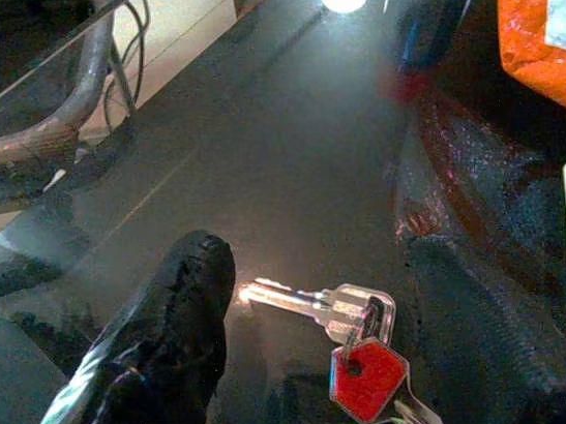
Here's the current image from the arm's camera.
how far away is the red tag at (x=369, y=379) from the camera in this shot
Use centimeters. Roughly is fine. 12 centimetres
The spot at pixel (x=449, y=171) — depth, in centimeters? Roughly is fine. 17 centimetres
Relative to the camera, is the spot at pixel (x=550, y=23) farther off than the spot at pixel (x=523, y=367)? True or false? True
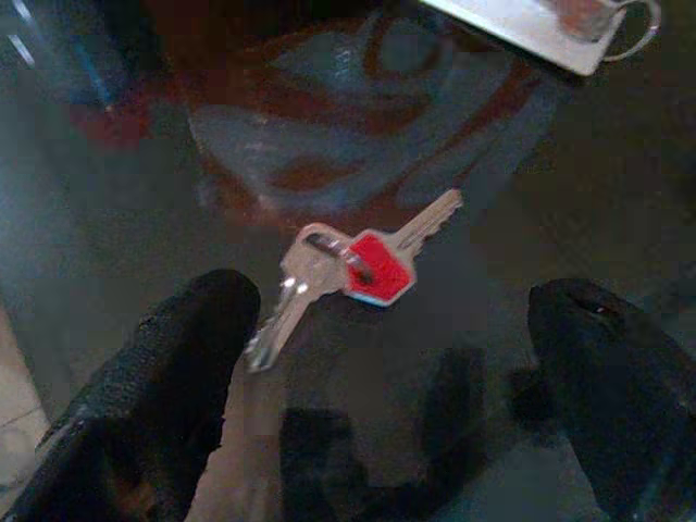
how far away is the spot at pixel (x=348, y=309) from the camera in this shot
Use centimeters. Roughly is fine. 14 centimetres
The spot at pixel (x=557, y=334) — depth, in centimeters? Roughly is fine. 9 centimetres
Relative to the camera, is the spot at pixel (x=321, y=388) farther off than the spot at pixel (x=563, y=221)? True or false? False
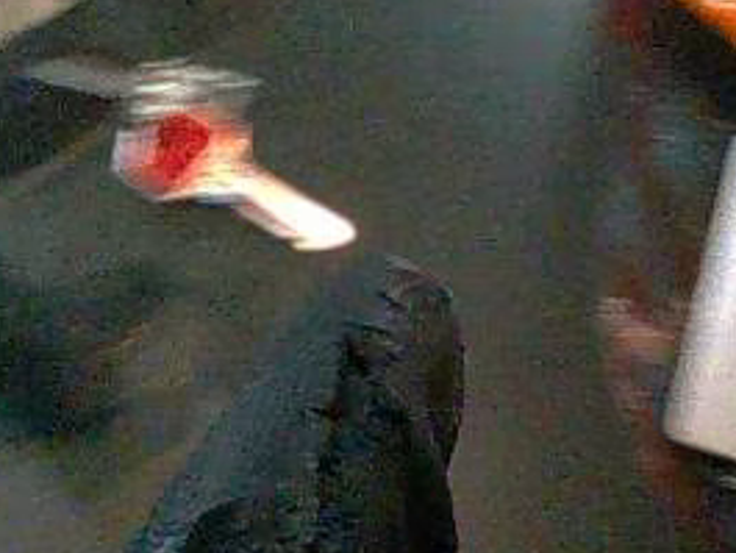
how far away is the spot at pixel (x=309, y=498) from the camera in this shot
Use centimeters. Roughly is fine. 7 centimetres
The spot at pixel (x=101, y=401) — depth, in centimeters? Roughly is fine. 23 centimetres
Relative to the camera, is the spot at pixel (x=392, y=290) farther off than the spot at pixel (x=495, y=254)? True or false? False
